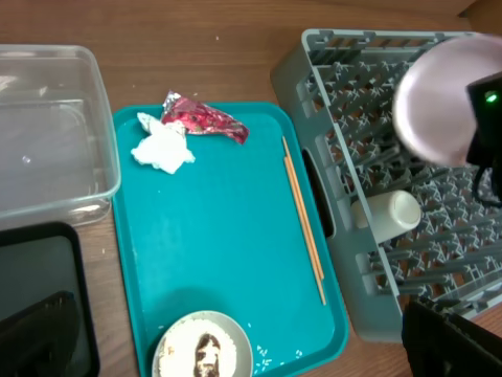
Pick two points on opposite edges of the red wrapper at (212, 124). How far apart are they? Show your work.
Physical size ≈ 13.7 cm
Edges: (163, 105), (247, 139)
Size in pixels = √((247 - 163)² + (139 - 105)²) = 91 px
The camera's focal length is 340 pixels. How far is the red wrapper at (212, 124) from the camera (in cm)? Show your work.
Distance from the camera = focal length · physical size / size in pixels = 340 · 13.7 / 91 = 51.2 cm
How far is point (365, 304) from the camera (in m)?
0.505
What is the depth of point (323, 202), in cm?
54.8
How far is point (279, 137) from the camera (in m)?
0.580
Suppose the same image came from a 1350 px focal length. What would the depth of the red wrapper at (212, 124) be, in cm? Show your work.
Distance from the camera = focal length · physical size / size in pixels = 1350 · 13.7 / 91 = 203.2 cm
